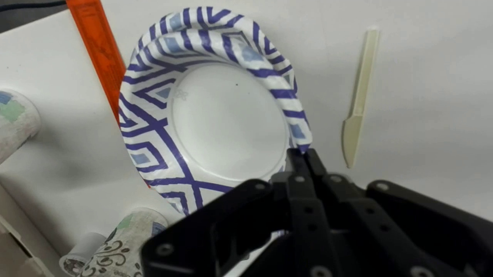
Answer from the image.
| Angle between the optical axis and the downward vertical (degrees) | 31° |
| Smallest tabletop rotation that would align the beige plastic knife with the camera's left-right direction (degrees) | 88° |
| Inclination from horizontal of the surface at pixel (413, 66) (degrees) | 0° |
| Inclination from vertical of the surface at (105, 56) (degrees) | 83° |
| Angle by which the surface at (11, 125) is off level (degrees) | 85° |
